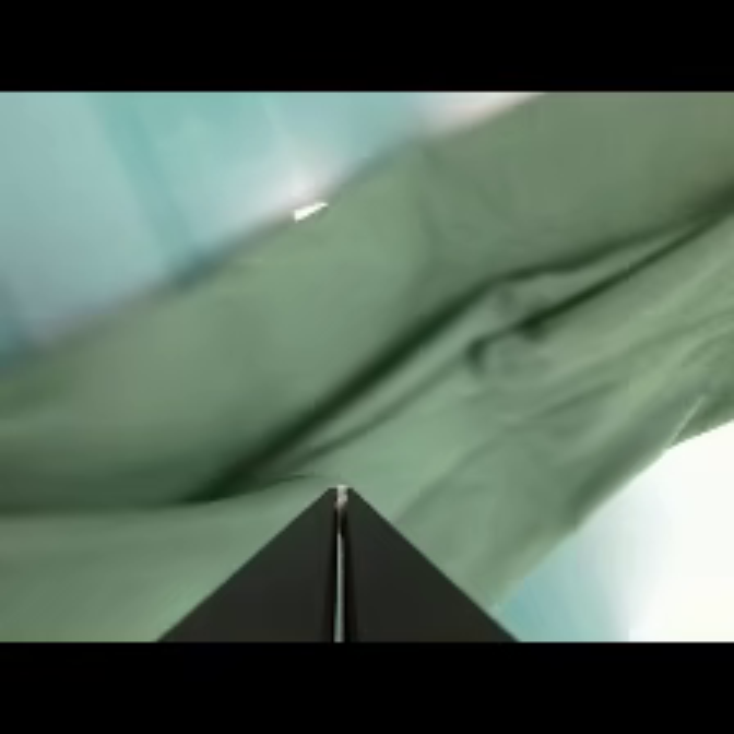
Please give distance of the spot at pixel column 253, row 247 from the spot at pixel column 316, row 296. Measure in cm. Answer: ~3.2 cm.
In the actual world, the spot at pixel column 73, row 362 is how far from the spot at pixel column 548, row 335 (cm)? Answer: ~22.0 cm.
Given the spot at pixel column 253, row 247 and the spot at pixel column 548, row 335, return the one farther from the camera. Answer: The spot at pixel column 548, row 335.
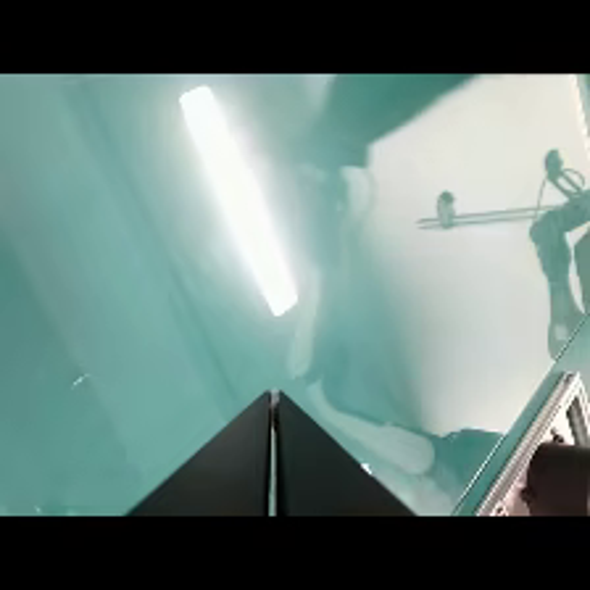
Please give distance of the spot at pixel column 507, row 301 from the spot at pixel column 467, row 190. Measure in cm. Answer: ~13.5 cm.
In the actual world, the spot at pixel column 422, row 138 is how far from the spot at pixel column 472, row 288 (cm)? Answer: ~16.2 cm.
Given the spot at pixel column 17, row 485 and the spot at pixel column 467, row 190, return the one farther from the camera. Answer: The spot at pixel column 467, row 190.
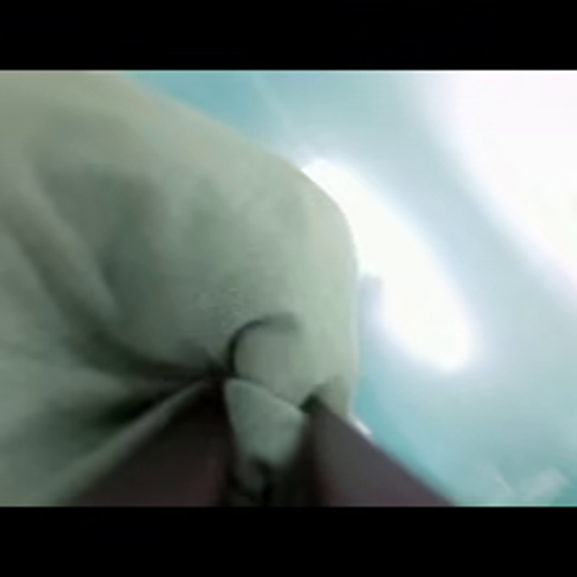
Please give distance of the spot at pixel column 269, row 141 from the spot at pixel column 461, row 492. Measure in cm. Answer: ~29.8 cm.
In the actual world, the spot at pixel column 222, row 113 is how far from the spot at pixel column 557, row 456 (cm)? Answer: ~37.8 cm.
